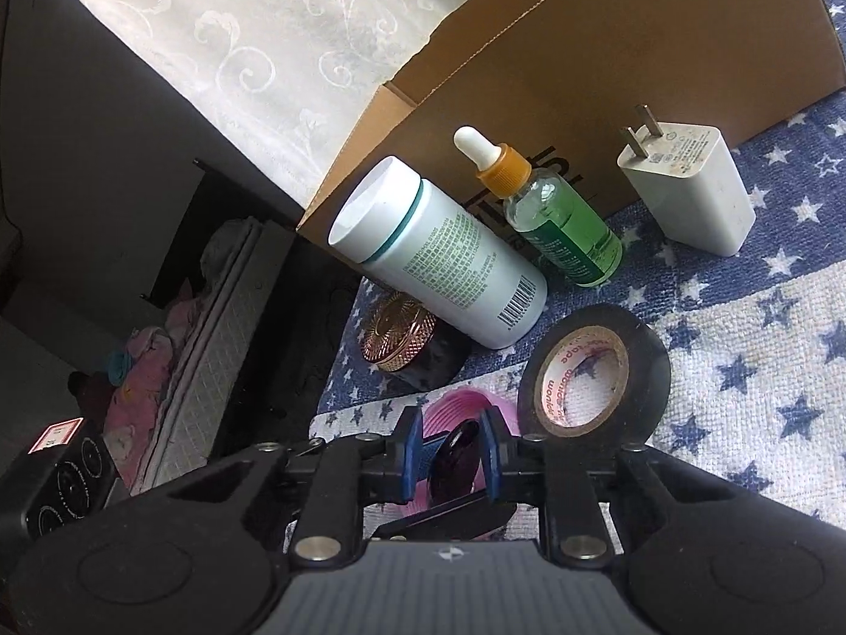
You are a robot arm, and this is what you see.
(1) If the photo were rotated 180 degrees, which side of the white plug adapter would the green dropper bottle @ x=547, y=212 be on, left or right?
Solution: Right
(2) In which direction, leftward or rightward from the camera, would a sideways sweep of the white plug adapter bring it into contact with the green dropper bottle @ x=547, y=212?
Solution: Leftward
